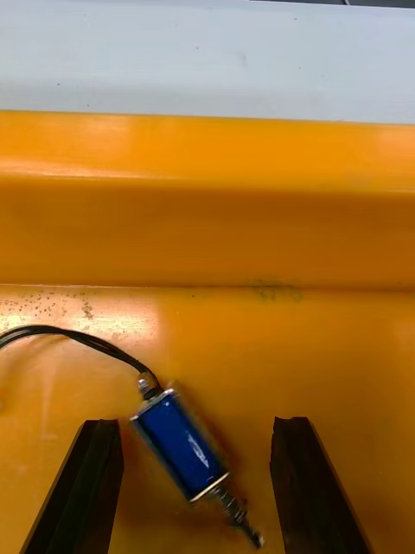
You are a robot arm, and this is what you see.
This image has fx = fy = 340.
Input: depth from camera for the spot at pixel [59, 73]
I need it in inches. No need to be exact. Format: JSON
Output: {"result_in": 6}
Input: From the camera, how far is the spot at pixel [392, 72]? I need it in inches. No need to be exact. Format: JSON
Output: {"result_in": 6}
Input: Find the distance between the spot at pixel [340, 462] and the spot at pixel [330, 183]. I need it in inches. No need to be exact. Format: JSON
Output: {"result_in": 4}
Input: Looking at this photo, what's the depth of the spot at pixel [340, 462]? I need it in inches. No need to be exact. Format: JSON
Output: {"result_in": 4}
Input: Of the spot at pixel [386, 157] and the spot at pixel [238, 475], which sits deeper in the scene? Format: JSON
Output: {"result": "spot at pixel [238, 475]"}
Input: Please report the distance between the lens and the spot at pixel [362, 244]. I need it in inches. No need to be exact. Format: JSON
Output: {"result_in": 3}
